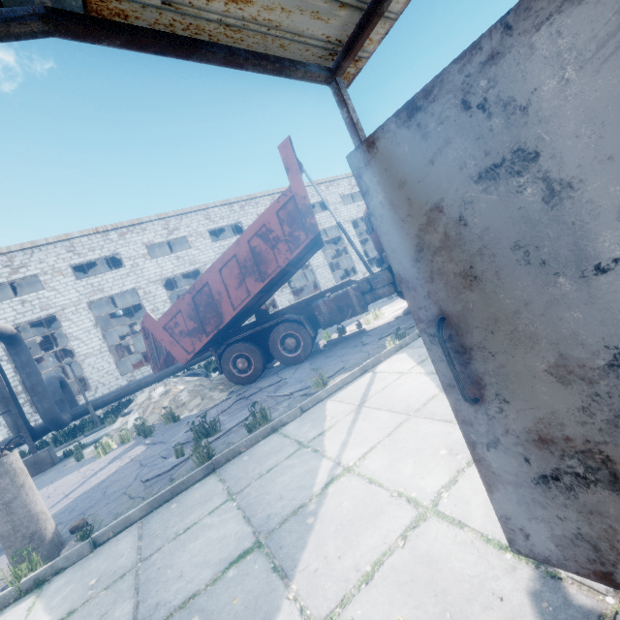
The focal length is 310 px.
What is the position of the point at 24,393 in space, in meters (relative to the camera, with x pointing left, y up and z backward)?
(16.13, -4.74, -17.53)

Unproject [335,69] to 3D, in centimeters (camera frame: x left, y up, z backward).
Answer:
(-16, 153, -197)

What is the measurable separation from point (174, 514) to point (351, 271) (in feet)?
144

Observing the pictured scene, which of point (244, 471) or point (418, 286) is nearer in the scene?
point (418, 286)

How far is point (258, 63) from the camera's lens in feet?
5.75

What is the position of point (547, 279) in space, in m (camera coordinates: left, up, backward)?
(-0.84, 0.11, -1.09)

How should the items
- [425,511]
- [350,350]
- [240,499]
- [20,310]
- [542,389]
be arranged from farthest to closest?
[20,310] → [350,350] → [240,499] → [425,511] → [542,389]

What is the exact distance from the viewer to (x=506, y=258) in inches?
45.8

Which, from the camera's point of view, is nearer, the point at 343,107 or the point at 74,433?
the point at 343,107

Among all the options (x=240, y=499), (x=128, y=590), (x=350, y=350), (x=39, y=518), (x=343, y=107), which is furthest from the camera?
(x=350, y=350)

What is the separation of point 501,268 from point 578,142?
435 mm

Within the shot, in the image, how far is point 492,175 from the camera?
1.11 metres

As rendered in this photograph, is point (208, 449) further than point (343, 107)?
Yes

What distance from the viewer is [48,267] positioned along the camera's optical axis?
18.9 meters

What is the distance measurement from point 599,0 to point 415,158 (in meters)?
0.60

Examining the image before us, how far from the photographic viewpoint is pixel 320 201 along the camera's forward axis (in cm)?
2897

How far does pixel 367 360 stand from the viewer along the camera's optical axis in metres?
5.93

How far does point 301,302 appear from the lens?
9.45 metres

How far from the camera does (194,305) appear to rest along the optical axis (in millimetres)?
8875

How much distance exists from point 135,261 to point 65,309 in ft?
16.3

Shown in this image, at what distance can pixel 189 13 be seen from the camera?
58.4 inches

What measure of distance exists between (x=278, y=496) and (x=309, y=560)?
0.97 meters

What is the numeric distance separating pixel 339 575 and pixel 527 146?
250 cm
